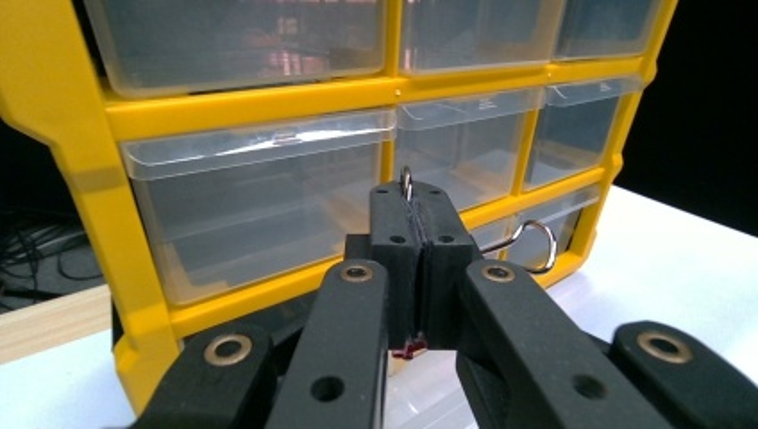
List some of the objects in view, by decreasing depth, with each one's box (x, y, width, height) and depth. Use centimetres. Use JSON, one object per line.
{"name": "clear plastic drawer", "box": [506, 186, 93, 80], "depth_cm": 33.2}
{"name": "clear plastic drawer", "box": [524, 77, 118, 112], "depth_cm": 29.6}
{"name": "clear plastic drawer", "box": [554, 0, 107, 61], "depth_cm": 25.5}
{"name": "clear plastic drawer", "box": [395, 89, 147, 120], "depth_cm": 24.4}
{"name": "clear plastic drawer", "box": [400, 0, 163, 75], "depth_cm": 19.8}
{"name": "clear plastic drawer", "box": [122, 111, 273, 193], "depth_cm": 17.3}
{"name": "yellow drawer cabinet", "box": [0, 0, 676, 413], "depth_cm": 15.2}
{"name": "clear plastic drawer", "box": [86, 0, 298, 97], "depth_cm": 13.6}

